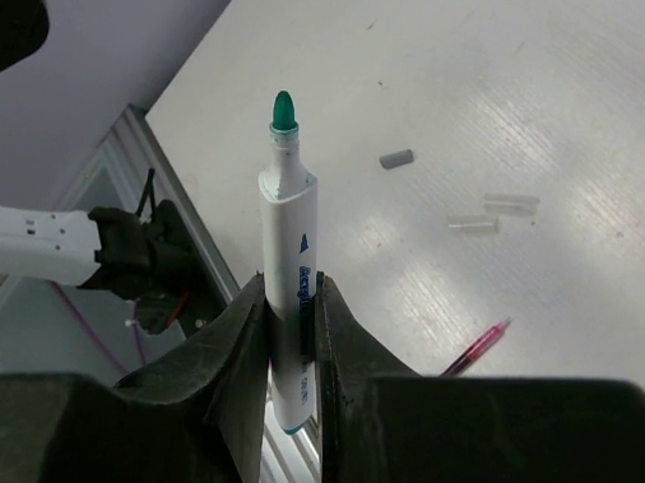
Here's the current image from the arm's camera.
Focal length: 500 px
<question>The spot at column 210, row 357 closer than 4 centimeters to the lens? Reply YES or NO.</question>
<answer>NO</answer>
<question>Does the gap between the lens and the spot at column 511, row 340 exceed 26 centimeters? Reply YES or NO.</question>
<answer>YES</answer>
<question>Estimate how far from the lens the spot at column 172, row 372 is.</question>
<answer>7.8 centimeters</answer>
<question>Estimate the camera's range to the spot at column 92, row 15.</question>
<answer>63.0 centimeters</answer>
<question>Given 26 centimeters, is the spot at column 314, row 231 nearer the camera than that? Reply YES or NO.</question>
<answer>YES</answer>
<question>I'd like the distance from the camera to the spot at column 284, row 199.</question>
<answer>10.0 centimeters</answer>
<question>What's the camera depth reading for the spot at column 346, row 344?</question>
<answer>9.3 centimeters</answer>
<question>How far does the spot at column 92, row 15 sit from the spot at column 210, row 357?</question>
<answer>68.7 centimeters</answer>
